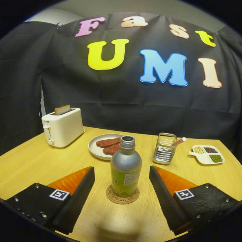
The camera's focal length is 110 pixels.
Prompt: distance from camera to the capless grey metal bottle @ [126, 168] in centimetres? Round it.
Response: 17

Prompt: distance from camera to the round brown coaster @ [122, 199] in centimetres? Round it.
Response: 21

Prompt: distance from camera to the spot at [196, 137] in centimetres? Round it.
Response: 65

